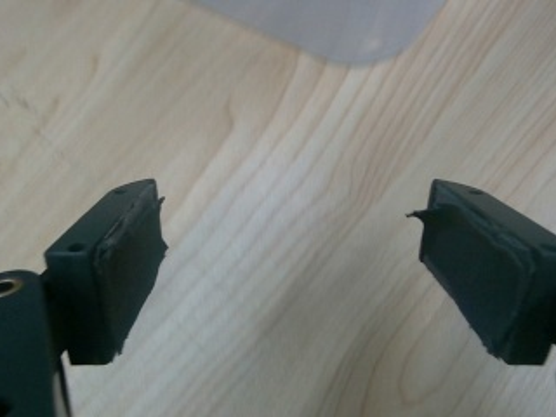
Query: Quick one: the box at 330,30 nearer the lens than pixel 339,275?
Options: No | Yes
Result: No
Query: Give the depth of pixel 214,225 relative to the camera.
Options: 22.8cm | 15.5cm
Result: 15.5cm
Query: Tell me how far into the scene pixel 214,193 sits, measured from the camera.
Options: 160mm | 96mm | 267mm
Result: 160mm
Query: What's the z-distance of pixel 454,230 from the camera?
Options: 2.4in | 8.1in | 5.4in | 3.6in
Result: 3.6in
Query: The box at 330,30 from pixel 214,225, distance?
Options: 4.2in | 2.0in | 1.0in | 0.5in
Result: 4.2in
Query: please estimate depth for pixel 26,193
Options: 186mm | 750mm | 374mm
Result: 186mm
